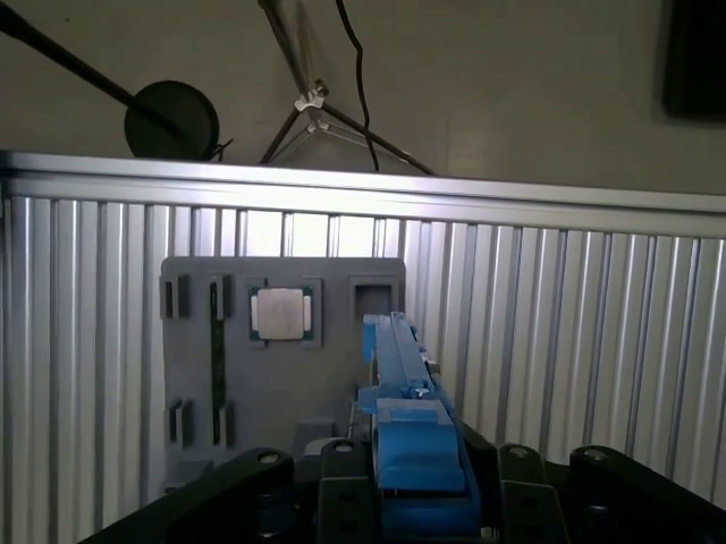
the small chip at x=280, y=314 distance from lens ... 36.9 cm
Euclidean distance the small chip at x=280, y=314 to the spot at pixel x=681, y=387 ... 36.4 cm
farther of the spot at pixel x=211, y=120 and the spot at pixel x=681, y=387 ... The spot at pixel x=211, y=120
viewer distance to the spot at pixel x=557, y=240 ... 39.6 cm
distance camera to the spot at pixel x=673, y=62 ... 119.3 cm
